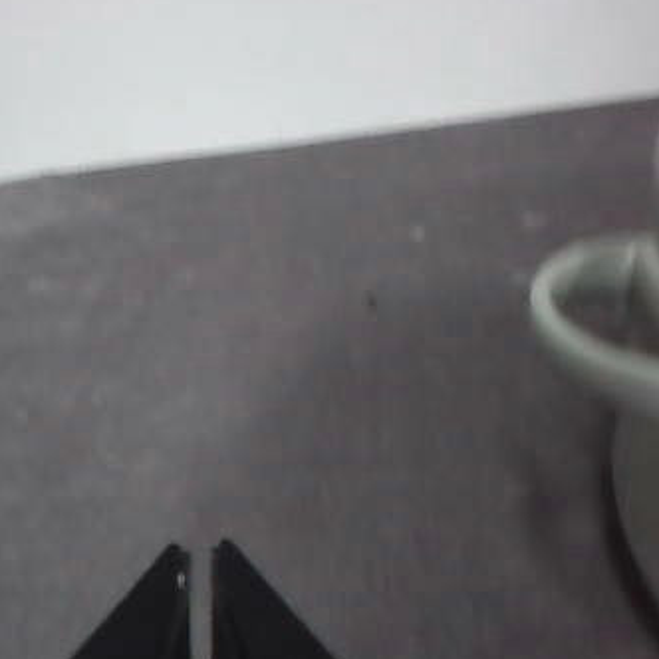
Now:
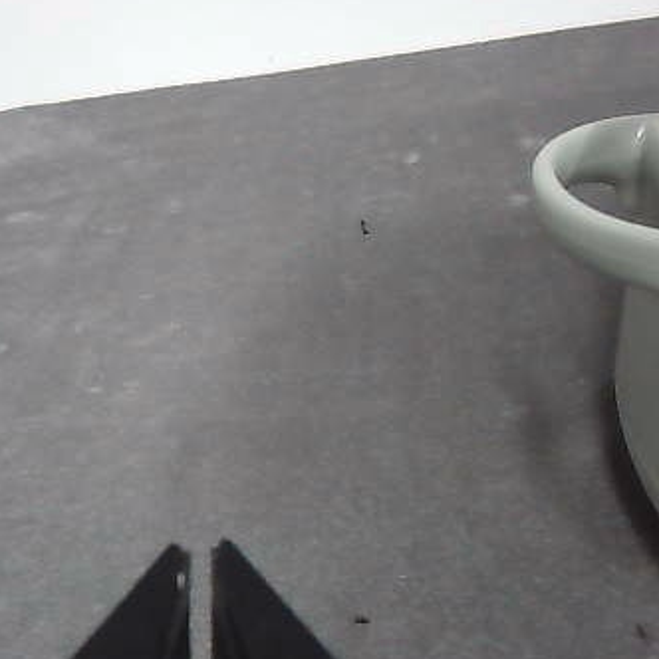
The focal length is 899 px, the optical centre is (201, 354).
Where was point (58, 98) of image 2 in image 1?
[76, 166]
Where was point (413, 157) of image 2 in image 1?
[419, 235]
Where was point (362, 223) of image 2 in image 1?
[370, 299]
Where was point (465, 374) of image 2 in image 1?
[470, 452]
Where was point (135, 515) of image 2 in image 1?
hidden
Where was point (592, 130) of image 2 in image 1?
[585, 253]
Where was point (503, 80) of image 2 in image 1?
[505, 158]
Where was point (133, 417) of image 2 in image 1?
[152, 489]
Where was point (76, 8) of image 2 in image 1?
[95, 84]
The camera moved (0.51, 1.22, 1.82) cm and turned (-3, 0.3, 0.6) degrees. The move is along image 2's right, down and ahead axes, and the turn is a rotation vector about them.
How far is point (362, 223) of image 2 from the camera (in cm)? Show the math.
Match in image 1: (370, 299)
Lens distortion: small
Without the rotation = (370, 299) rotated by (3, -0.3, -0.6) degrees = (365, 250)
Disparity in y = 250 - 223 = 27 px
Pixels from centre = 250 - 354 = -104 px
Depth = (focal length * move down - pixels from centre * move ahead) / disparity = (899 * 1.22 - (-104) * 1.82) / 27 = (1096.78 - (-189.28)) / 27 = 1286.06 / 27 = 47.6 cm
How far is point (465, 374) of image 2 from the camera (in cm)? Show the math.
Match in image 1: (470, 452)
Lens distortion: small
Without the rotation = (470, 452) rotated by (3, -0.3, -0.6) degrees = (465, 402)
Disparity in y = 402 - 374 = 28 px
Pixels from centre = 402 - 354 = 48 px
Depth = (focal length * move down - pixels from centre * move ahead) / disparity = (899 * 1.22 - 48 * 1.82) / 28 = (1096.78 - 87.36) / 28 = 1009.42 / 28 = 36.1 cm
